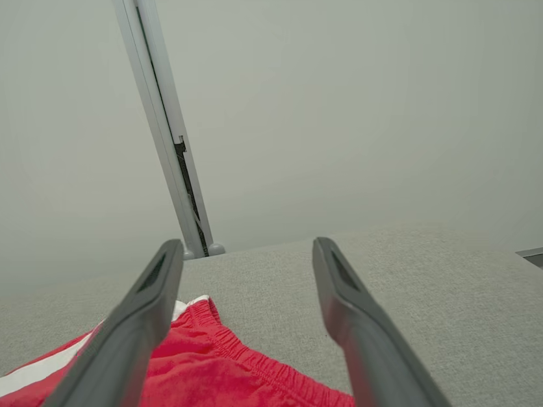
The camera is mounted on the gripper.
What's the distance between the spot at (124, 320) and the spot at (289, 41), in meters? 0.650 meters.
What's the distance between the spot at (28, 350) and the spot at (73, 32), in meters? 0.547 meters.
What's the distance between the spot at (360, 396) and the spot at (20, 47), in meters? 0.758 meters.
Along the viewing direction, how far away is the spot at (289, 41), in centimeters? 62.4 centimeters.
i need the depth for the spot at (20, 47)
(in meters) 0.553 meters.
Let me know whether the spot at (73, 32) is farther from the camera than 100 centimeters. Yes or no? No.
